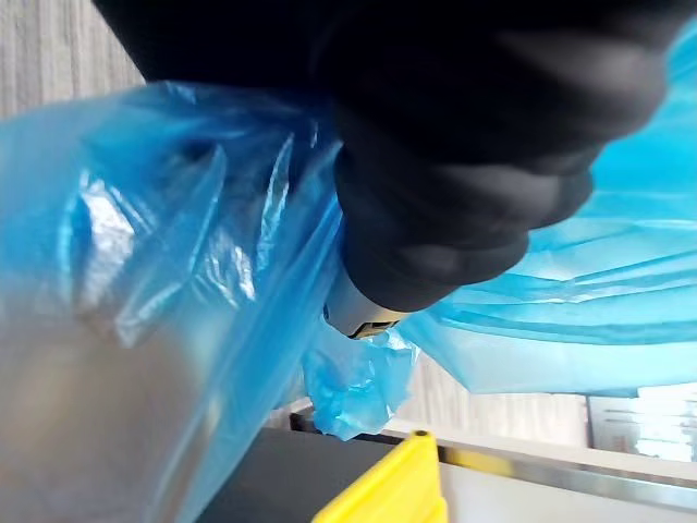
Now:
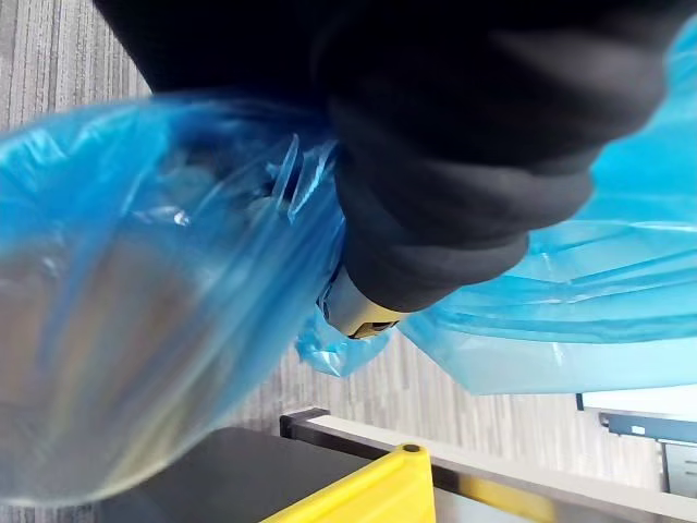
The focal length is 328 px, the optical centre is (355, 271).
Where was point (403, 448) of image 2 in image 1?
[415, 434]
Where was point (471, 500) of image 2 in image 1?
[457, 466]
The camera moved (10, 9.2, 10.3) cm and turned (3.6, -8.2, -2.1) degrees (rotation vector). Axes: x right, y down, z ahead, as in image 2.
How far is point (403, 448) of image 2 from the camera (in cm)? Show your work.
In image 1: (415, 434)
Lens distortion: small
Without the rotation = (415, 434) rotated by (-3.6, 8.2, 2.1) degrees = (461, 470)
Shift in x = 461 - 403 = 58 px
Pixels from centre = 461 - 355 = 106 px
Depth = (focal length · move right - pixels from centre · move ahead) / shift = (328 · 10 - 106 · 10.3) / 58 = (3280 - 1091.8) / 58 = 2188.2 / 58 = 37.7 cm
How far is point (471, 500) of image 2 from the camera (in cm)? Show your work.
In image 1: (457, 466)
Lens distortion: small
Without the rotation = (457, 466) rotated by (-3.6, 8.2, 2.1) degrees = (508, 512)
Shift in x = 508 - 471 = 37 px
Pixels from centre = 508 - 355 = 153 px
Depth = (focal length · move right - pixels from centre · move ahead) / shift = (328 · 10 - 153 · 10.3) / 37 = (3280 - 1575.9) / 37 = 1704.1 / 37 = 46.1 cm
